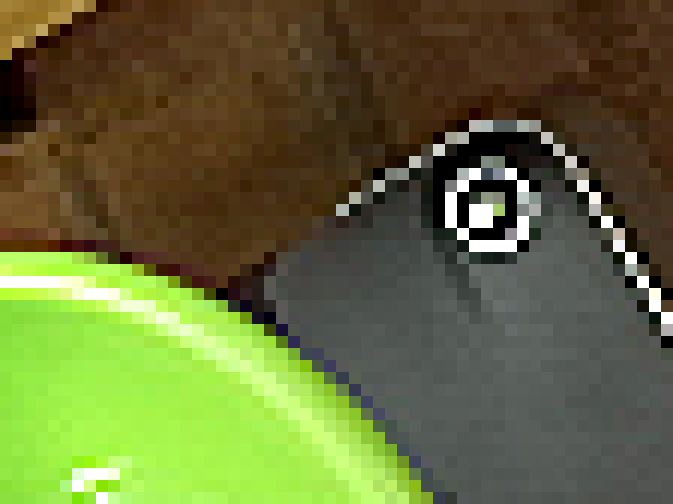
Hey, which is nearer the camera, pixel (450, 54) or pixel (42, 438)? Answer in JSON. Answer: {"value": "pixel (42, 438)"}
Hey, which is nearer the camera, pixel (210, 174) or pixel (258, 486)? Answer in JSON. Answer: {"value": "pixel (258, 486)"}
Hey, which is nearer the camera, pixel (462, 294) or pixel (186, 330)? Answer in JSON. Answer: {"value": "pixel (186, 330)"}
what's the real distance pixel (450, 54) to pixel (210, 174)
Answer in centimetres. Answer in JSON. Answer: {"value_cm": 27.4}
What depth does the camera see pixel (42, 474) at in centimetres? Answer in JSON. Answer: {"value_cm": 17.4}
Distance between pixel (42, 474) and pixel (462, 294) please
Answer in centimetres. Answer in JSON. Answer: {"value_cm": 53.0}
